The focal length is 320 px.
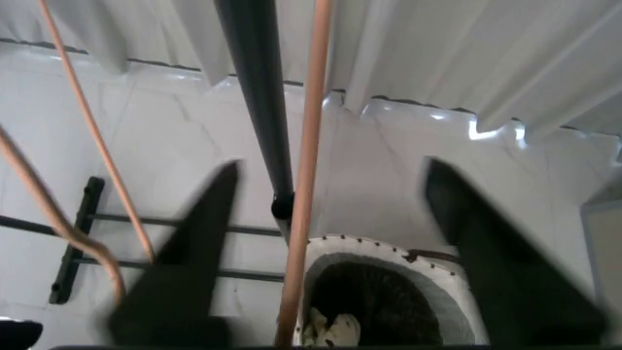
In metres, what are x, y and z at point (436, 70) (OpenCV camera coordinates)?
(0.418, -0.342, 1.021)

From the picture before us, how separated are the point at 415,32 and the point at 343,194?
0.55 metres

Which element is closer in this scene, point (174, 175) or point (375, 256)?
point (375, 256)

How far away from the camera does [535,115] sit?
1.09 m

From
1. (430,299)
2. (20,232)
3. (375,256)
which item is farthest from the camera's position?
(20,232)

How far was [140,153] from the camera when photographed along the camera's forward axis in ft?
3.73

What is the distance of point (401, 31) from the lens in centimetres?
87.6

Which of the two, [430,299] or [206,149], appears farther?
[206,149]

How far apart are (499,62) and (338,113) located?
0.54 m

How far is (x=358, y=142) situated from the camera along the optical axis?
1.17m

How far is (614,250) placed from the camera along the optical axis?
39.88 inches

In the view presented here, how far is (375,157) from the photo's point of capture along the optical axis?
1.16 meters

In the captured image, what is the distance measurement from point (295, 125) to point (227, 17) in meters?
1.08

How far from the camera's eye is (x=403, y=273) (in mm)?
821

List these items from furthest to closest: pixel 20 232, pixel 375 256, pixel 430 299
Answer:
pixel 20 232 → pixel 430 299 → pixel 375 256

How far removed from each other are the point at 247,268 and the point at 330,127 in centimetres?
58.3

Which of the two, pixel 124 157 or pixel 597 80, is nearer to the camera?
pixel 597 80

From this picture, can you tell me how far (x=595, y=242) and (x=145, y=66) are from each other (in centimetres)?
177.5

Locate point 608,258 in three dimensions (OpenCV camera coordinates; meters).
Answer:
(0.991, 0.273, 1.025)

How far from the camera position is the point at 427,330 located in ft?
2.79

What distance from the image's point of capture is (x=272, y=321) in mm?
978

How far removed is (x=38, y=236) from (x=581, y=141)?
199.4cm

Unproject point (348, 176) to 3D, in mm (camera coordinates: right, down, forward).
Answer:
(143, 4, 1134)
